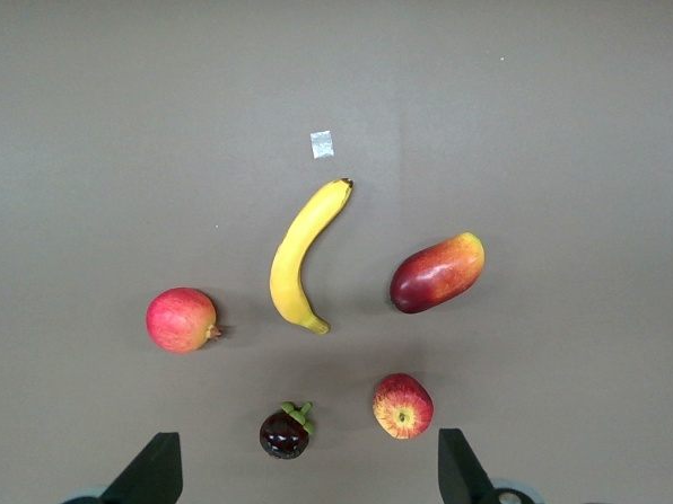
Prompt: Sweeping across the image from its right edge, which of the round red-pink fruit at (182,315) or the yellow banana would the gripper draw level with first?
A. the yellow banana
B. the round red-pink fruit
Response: A. the yellow banana

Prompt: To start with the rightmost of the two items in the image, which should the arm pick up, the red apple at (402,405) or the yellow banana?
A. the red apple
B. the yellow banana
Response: A. the red apple

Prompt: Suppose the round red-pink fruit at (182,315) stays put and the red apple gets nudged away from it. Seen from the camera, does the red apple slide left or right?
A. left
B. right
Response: B. right

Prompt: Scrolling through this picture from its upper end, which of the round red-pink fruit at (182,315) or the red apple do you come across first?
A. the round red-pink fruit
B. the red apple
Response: A. the round red-pink fruit

